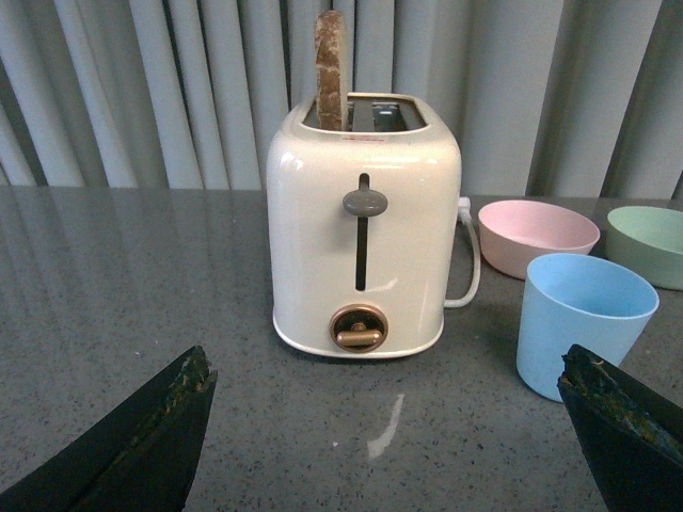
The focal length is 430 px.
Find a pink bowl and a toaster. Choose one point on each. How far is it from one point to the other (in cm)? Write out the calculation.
Pink bowl: pixel (520, 232), depth ≈ 48.9 cm
Toaster: pixel (364, 196), depth ≈ 22.6 cm
Offset in the image plane ≈ 19.4 cm
Depth offset = 48.9 - 22.6 = 26.3 cm
Straight-line distance = √(offset in the image plane² + depth offset²) = √(19.4² + 26.3²) = 32.7 cm
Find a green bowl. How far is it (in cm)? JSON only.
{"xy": [653, 232], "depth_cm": 47.6}
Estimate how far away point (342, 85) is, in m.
0.295
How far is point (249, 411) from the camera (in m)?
0.275
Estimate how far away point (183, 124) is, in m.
0.588
